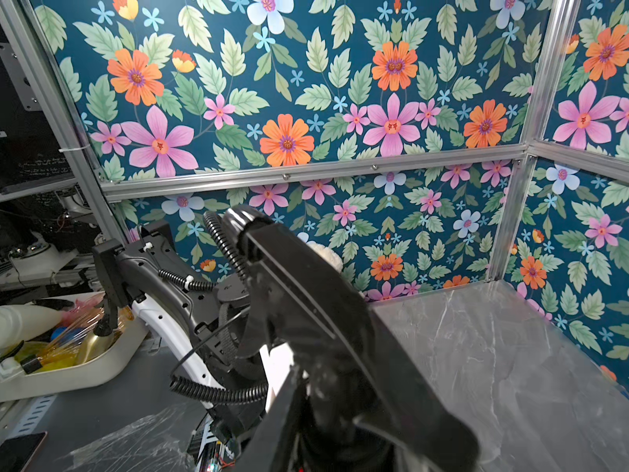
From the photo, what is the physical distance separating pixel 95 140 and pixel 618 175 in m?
1.02

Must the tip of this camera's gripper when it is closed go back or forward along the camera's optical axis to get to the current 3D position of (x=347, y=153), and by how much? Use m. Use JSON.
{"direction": "forward", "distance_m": 0.522}

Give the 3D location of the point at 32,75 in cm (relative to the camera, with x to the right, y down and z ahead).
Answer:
(-46.8, -25.0, 48.4)

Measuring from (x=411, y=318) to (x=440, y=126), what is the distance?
1.550 ft

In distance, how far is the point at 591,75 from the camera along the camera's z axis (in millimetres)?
493

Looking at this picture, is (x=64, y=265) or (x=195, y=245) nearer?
(x=195, y=245)

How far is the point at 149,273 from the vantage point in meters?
0.36

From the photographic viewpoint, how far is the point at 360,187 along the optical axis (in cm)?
66.8

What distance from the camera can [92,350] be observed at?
0.64 meters

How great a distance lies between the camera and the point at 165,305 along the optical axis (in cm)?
36.8

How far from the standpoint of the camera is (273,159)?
0.61 metres

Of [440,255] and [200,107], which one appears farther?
[440,255]

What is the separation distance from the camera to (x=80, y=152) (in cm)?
54.3

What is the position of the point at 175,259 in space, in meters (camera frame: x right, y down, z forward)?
(-0.182, 0.028, 0.372)

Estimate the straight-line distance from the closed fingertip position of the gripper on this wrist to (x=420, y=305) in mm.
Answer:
738

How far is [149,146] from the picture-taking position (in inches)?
22.51

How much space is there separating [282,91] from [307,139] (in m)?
0.10

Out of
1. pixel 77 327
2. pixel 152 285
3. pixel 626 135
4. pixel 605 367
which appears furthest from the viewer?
pixel 77 327

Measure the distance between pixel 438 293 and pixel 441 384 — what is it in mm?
287

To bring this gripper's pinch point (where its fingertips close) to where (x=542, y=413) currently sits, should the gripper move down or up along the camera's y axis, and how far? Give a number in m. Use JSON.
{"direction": "down", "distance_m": 0.275}

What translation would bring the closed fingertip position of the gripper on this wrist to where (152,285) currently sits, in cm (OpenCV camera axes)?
(-21.8, 1.1, 27.3)

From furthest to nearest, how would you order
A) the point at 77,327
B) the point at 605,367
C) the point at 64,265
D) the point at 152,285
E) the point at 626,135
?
the point at 64,265
the point at 77,327
the point at 605,367
the point at 626,135
the point at 152,285

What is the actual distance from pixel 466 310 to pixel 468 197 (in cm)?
29.9

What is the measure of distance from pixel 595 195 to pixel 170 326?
833mm

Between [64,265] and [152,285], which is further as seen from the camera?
[64,265]

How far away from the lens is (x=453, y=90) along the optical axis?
58.1 cm

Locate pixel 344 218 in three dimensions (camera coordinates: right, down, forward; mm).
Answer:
(86, -46, 702)
